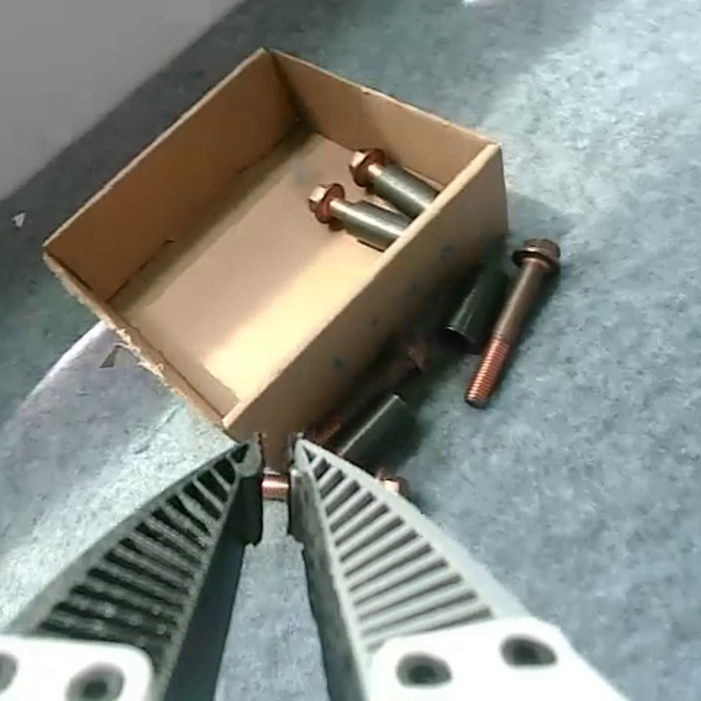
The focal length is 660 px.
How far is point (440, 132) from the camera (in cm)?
28.2
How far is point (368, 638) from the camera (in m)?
0.078
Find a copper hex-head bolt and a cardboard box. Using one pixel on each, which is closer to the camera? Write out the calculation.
Copper hex-head bolt: at (539, 256), depth ~ 26.8 cm
Cardboard box: at (256, 307), depth ~ 32.1 cm
Compare the depths: 26.8 < 32.1
Answer: copper hex-head bolt
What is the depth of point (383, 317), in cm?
26.7
